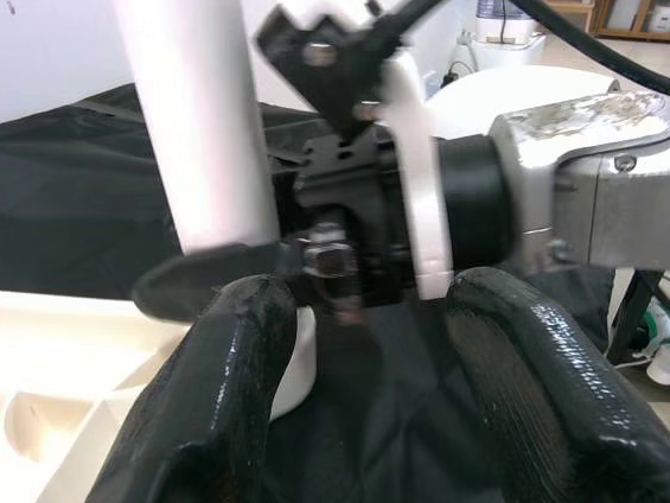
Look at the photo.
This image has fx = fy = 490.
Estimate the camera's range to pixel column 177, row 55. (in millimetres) roughly 143 mm
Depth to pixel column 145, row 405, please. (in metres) roughly 0.063 m
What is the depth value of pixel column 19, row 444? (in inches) roughly 6.8 in
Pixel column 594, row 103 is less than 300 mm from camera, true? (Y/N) Y
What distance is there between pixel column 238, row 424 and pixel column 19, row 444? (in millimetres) roughly 157 mm
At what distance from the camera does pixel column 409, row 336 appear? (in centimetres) roughly 22.6 cm
